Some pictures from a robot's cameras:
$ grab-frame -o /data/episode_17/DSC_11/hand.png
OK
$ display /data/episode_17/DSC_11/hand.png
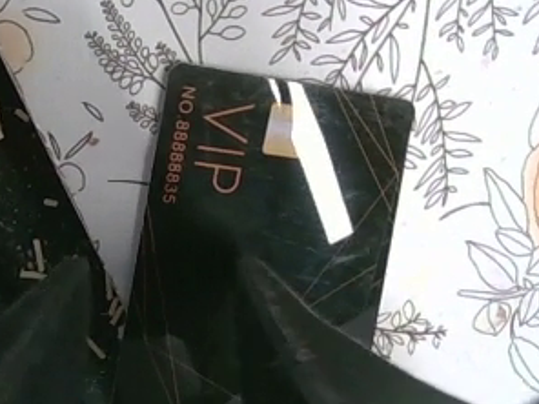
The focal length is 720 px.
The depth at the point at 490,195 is 0.171 m.
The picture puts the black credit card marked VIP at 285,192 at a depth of 0.155 m.
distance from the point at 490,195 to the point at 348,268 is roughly 0.037 m
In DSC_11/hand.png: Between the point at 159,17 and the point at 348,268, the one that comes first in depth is the point at 159,17.
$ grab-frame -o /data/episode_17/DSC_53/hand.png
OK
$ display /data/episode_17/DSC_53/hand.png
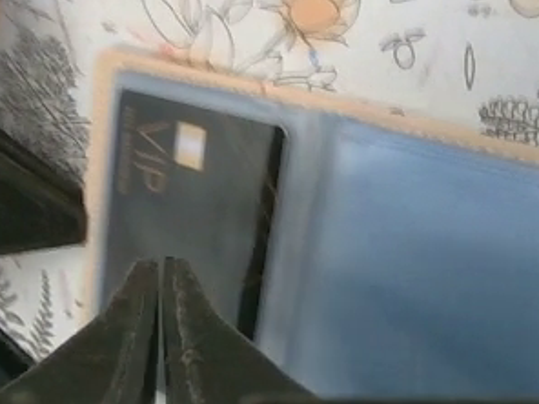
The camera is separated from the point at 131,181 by 0.204 m.
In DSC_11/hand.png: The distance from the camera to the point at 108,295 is 0.162 m.
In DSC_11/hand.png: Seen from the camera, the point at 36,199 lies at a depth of 0.160 m.
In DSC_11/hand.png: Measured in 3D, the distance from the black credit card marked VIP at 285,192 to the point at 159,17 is 0.045 m.
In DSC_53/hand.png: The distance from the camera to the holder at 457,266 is 0.157 m.
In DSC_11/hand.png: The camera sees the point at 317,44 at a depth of 0.150 m.
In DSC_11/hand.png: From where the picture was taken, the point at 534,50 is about 0.164 m away.
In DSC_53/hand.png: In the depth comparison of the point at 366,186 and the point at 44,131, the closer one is the point at 366,186.
